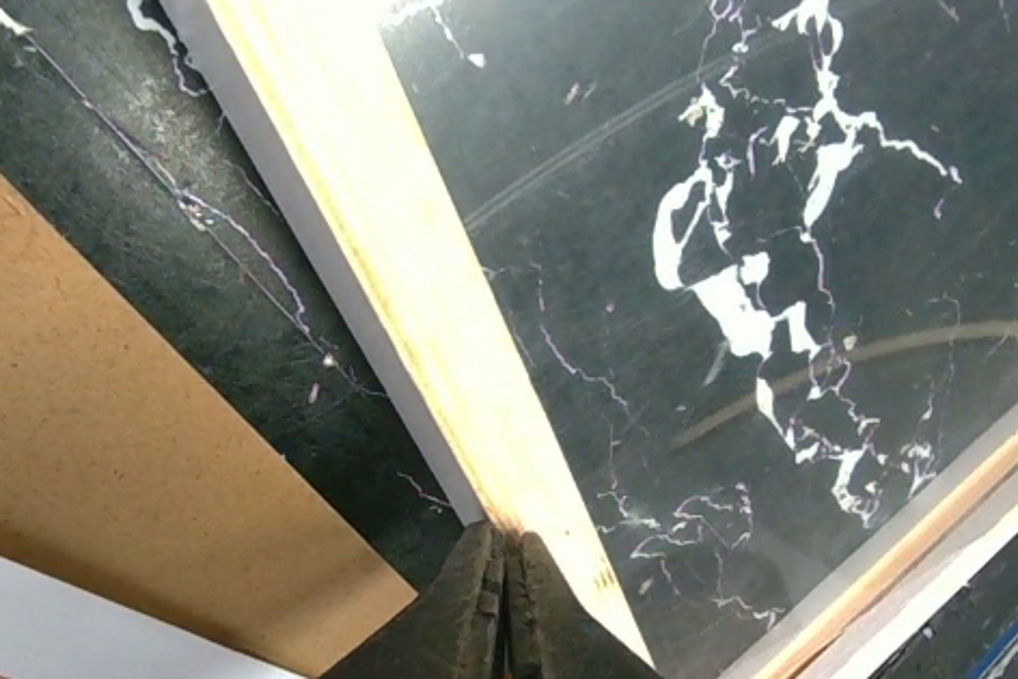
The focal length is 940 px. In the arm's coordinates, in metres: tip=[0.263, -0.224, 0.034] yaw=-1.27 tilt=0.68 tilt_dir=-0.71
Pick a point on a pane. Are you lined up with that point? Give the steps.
Pane: at (835, 139)
Where the gripper would land, going straight down: (464, 505)
Gap right in the image ≈ 0.087 m
Gap up in the image ≈ 0.048 m
Image right, in the arm's axes = (cos(yaw), sin(yaw)) = (cos(-1.27), sin(-1.27)) = (0.296, -0.955)
Image up, in the arm's axes = (-sin(yaw), cos(yaw)) = (0.955, 0.296)
Move = gap right · image right + gap up · image up = 0.087 · (0.296, -0.955) + 0.048 · (0.955, 0.296) = (0.072, -0.069) m
New position = tip + move = (0.263, -0.224) + (0.072, -0.069) = (0.335, -0.293) m
Distance to move = √(0.072² + (-0.069)²) = 0.100 m
Lined up (within 0.02 m)? 0.100 ≥ 0.02, so no
